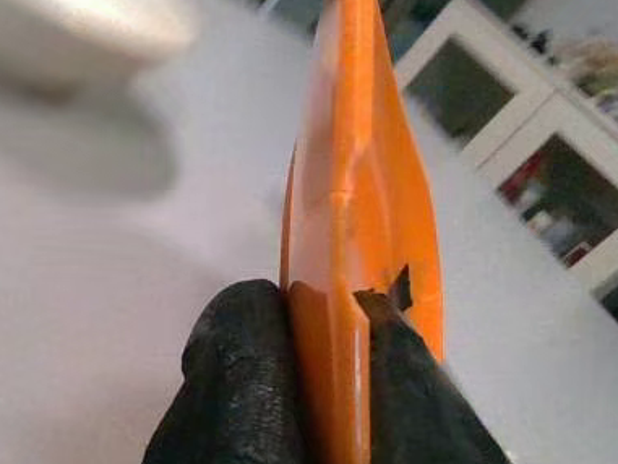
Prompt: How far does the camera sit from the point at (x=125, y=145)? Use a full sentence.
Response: The distance from the camera to the point at (x=125, y=145) comes out to 358 millimeters.

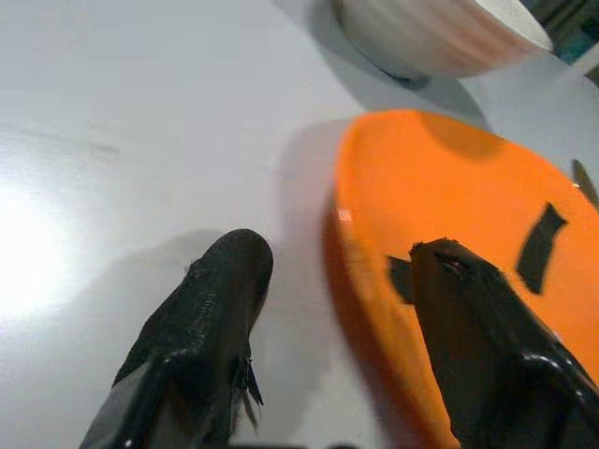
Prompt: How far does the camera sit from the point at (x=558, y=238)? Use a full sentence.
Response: The distance from the camera to the point at (x=558, y=238) comes out to 220 millimeters.

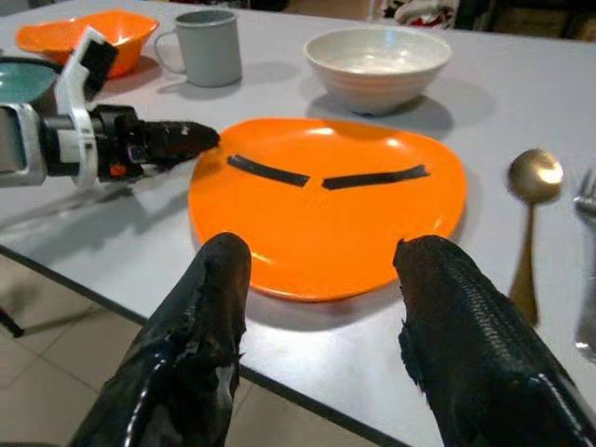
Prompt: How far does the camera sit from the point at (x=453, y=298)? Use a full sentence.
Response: The distance from the camera to the point at (x=453, y=298) comes out to 70 millimeters.

